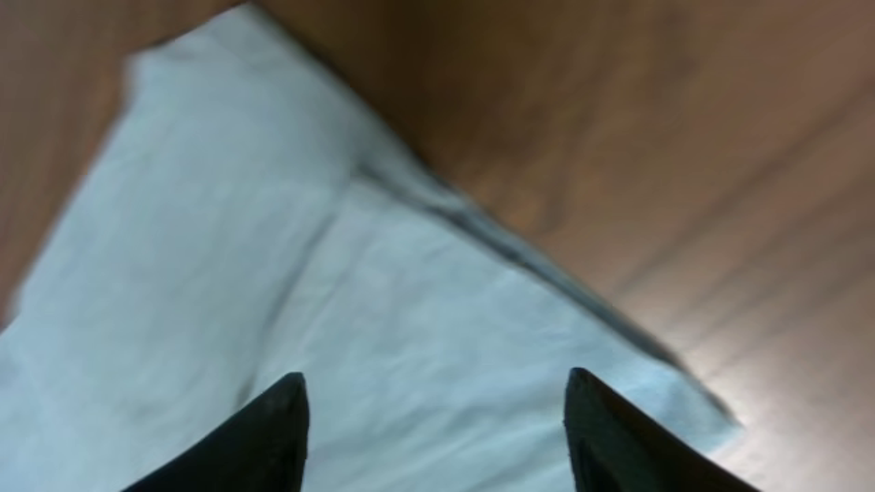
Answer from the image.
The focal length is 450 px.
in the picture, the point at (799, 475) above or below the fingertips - below
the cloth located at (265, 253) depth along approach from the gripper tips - 5 inches
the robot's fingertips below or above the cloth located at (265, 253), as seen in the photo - below
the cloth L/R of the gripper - left
